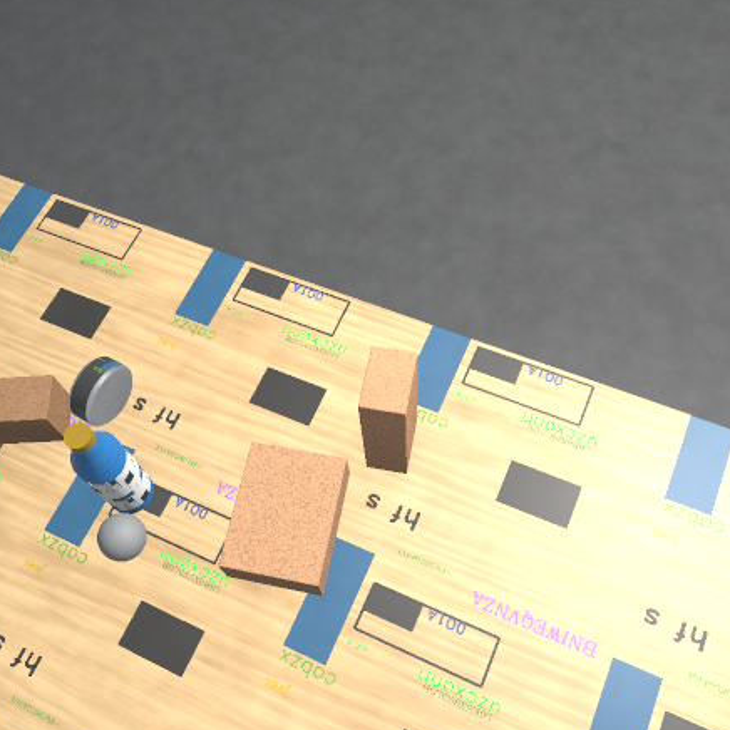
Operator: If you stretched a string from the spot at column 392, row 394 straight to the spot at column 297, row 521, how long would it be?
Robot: Approx. 19.3 centimetres.
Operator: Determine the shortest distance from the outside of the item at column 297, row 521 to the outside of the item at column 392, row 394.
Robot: Approx. 2.2 centimetres.
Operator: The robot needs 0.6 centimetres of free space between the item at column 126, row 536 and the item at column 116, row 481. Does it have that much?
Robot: Yes.
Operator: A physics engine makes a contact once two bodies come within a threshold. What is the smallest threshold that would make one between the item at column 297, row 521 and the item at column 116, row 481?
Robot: Approx. 11.8 centimetres.
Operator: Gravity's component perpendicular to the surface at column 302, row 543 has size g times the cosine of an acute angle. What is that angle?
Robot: Approx. 0 degrees.
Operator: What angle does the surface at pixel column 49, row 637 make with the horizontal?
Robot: Approx. 0 degrees.
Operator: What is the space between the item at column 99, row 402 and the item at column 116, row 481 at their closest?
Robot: Approx. 5.9 centimetres.
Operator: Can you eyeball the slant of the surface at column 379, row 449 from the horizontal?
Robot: Approx. 90 degrees.
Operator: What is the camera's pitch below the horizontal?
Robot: Approx. 63 degrees.
